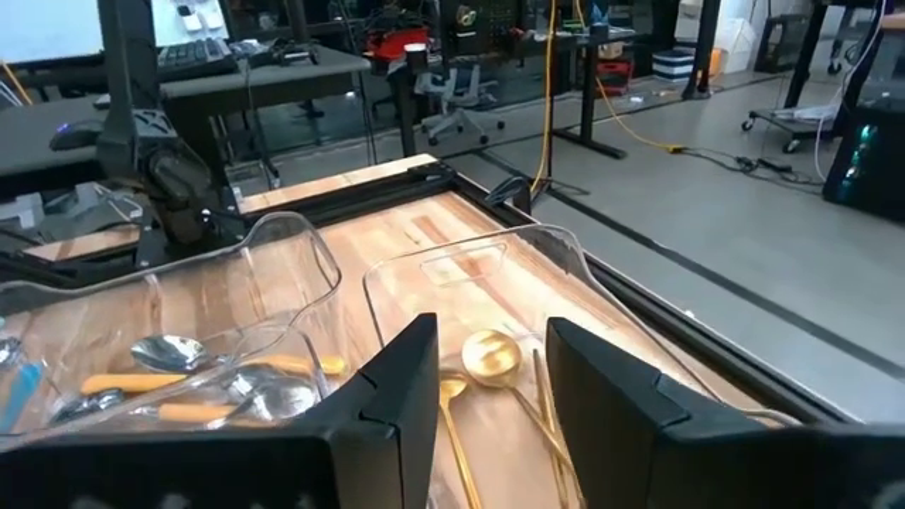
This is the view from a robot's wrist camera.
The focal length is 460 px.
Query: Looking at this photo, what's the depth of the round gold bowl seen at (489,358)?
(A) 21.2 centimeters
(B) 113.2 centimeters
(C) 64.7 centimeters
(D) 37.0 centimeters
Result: D
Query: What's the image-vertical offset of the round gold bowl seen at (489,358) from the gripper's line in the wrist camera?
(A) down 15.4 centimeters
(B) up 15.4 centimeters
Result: A
